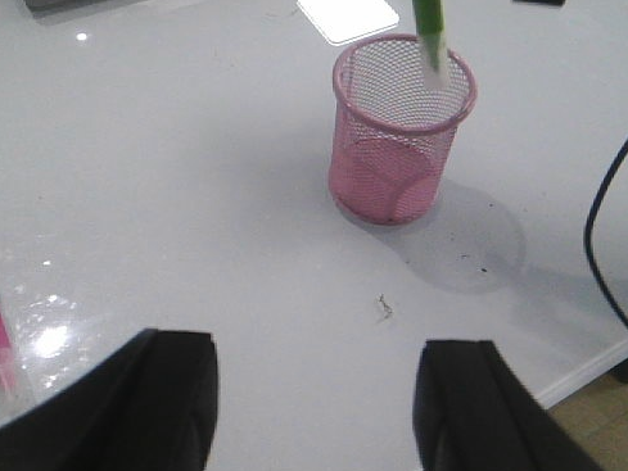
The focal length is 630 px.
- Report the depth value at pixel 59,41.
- Roughly 54.3 cm from the viewpoint.
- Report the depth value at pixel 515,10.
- Roughly 59.3 cm from the viewpoint.
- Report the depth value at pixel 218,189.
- Roughly 45.8 cm from the viewpoint.
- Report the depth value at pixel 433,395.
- Roughly 10.1 cm from the viewpoint.
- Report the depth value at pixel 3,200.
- Roughly 44.6 cm from the viewpoint.
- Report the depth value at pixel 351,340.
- Roughly 39.4 cm from the viewpoint.
